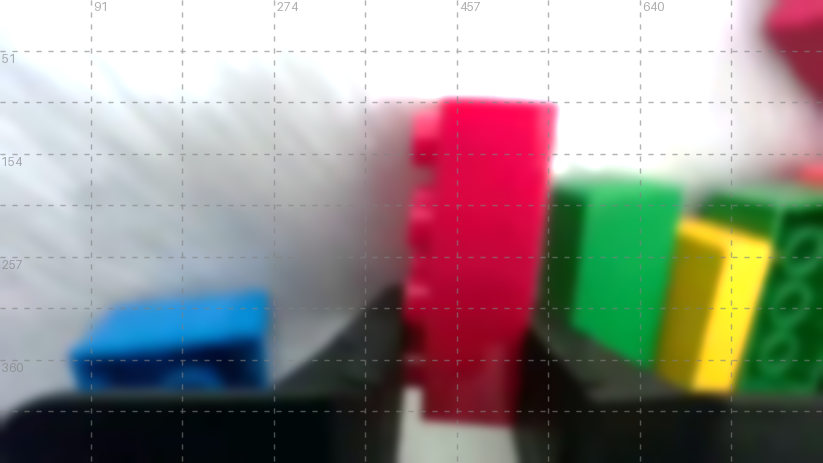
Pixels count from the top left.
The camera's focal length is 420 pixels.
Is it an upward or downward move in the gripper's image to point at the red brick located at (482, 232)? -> Up
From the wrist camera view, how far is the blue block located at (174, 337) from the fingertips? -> 6.3 centimetres
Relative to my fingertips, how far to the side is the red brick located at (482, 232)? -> Right: 0.3 centimetres
